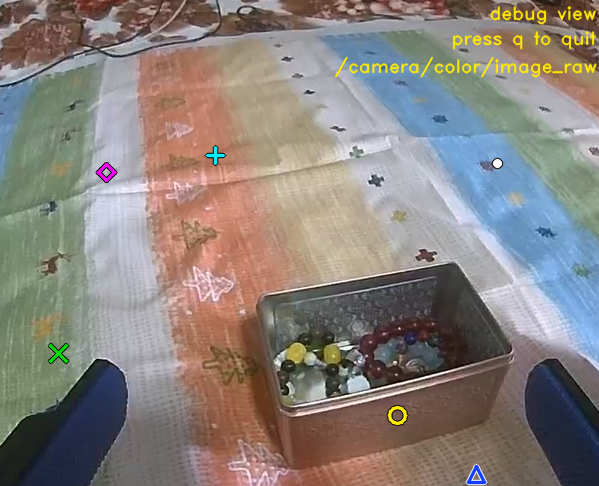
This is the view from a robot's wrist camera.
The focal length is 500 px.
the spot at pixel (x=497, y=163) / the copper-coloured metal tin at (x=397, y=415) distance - 0.377 meters
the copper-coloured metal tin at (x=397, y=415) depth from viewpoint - 0.269 meters
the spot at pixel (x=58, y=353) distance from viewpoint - 0.344 meters
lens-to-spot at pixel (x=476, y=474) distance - 0.271 meters
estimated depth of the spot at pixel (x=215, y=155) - 0.553 meters
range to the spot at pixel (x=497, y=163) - 0.542 meters
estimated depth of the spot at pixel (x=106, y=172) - 0.524 meters
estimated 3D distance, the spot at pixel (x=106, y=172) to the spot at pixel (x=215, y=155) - 0.127 meters
